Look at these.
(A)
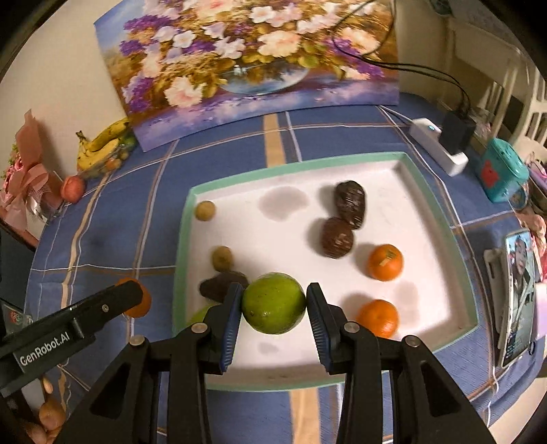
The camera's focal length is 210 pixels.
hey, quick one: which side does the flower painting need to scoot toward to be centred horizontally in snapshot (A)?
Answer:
Right
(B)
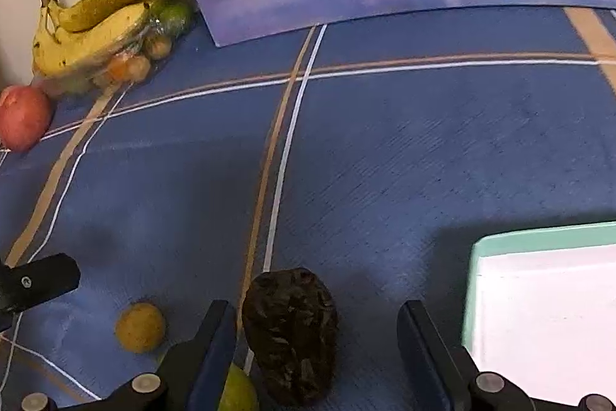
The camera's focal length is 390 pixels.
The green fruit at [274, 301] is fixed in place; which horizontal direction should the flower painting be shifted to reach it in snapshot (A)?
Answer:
Right
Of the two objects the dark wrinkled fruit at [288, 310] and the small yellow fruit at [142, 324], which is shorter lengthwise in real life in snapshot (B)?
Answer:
The small yellow fruit
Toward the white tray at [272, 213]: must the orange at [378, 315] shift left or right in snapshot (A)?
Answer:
Left
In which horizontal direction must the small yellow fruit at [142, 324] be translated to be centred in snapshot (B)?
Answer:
Right
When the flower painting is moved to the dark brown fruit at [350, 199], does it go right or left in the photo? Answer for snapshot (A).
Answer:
Right
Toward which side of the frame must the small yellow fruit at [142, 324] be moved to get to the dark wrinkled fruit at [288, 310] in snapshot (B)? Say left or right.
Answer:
Right
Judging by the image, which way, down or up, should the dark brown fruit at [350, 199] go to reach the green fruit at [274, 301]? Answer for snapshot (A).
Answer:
Down
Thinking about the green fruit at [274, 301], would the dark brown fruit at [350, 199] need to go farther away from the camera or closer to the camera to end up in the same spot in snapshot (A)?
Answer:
Closer
